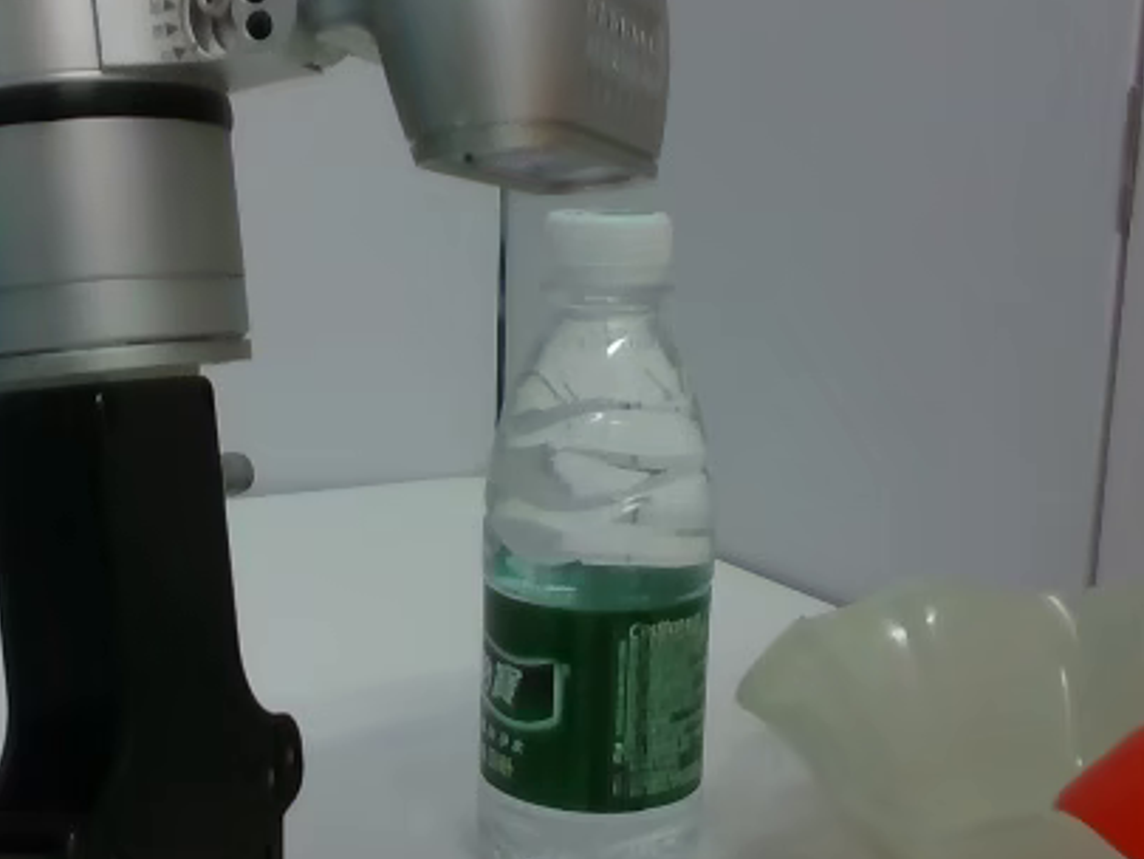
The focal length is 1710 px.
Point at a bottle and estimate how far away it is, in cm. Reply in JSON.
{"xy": [594, 487], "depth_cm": 41.7}
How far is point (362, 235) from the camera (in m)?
0.89
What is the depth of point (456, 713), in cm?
58.6
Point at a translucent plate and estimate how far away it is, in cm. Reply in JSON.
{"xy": [942, 707], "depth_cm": 50.9}
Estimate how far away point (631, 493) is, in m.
0.42
